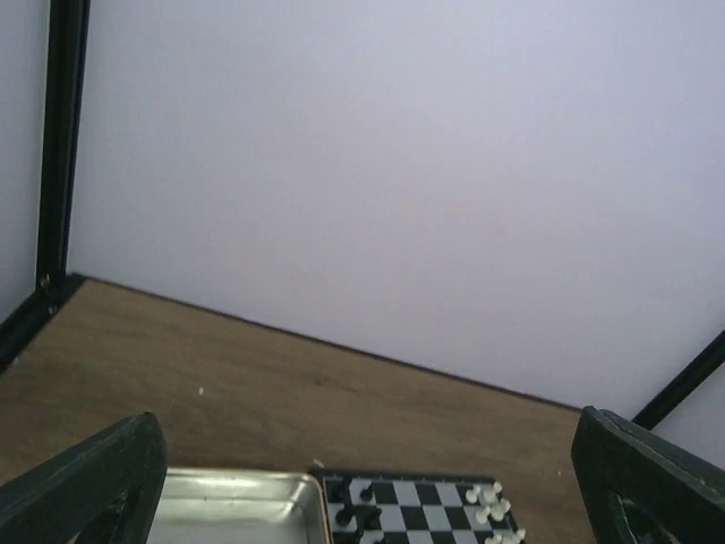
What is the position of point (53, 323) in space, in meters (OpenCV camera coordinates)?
(-0.417, 0.063, 0.584)

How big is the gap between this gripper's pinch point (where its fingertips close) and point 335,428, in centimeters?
56.5

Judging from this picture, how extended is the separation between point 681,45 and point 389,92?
1.322 ft

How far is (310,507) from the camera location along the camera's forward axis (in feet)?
1.611

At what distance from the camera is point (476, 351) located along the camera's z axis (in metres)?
0.859

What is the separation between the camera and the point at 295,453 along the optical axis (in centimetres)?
56.8

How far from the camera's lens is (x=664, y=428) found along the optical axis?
3.139 ft

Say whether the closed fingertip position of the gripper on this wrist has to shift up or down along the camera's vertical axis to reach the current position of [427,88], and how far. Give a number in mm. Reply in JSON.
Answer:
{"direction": "up", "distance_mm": 288}

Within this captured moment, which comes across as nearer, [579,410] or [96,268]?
[96,268]

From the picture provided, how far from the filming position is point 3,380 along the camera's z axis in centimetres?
49.5

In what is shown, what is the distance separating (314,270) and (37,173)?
1.320ft

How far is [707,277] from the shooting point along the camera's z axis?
0.809 meters

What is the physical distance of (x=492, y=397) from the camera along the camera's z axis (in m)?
0.842

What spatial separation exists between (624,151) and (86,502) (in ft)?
2.547

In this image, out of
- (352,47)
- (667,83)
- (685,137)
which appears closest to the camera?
(352,47)

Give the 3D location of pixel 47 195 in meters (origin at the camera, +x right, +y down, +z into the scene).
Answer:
(-0.444, -0.111, 0.609)

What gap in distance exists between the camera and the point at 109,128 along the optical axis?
23.37 inches

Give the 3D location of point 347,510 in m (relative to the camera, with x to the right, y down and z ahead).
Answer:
(-0.023, 0.267, 0.502)

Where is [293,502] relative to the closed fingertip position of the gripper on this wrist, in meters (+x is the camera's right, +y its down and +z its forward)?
(-0.084, 0.222, 0.405)

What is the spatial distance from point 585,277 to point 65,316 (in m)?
0.824

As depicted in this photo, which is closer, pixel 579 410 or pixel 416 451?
pixel 416 451

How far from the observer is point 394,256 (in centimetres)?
73.3

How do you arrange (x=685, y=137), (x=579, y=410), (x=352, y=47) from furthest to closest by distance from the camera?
(x=579, y=410) > (x=685, y=137) > (x=352, y=47)

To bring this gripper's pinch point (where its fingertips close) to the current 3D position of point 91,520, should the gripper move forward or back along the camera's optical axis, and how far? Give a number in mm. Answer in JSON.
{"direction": "back", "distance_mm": 20}

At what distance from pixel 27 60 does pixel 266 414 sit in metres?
0.505

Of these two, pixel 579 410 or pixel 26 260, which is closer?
pixel 26 260

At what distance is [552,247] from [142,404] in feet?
2.158
